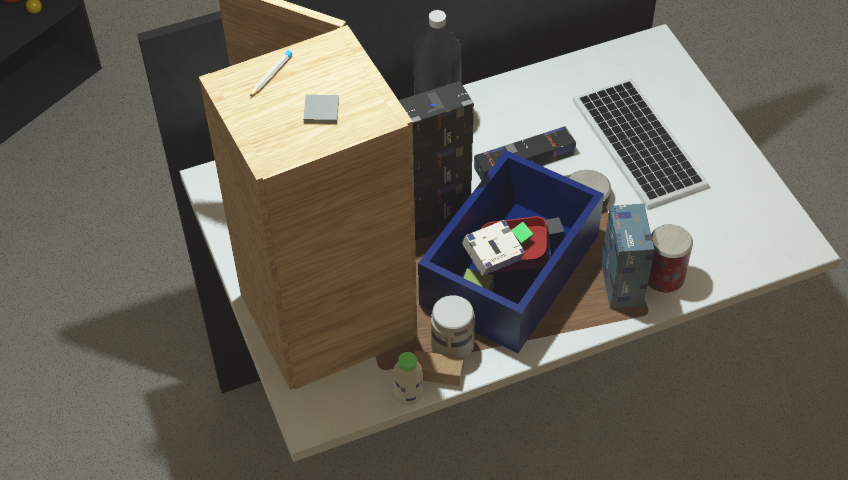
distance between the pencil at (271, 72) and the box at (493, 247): 0.55 m
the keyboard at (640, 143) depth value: 2.68 m
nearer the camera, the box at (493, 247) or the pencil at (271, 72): The pencil
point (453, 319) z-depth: 2.33 m
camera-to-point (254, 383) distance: 3.42 m
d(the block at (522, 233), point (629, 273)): 0.21 m
